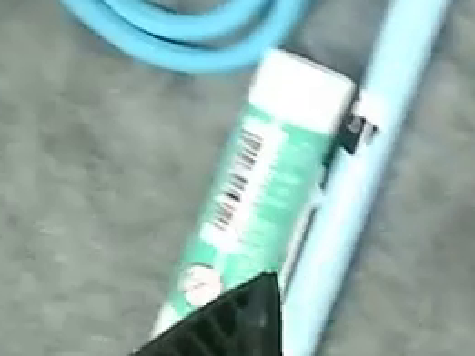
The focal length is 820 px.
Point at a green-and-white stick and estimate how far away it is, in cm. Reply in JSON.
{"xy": [252, 204], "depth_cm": 17.0}
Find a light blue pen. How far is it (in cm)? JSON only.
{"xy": [410, 48], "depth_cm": 17.4}
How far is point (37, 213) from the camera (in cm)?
18.4
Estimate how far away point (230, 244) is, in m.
0.171
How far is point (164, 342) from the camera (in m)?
0.110
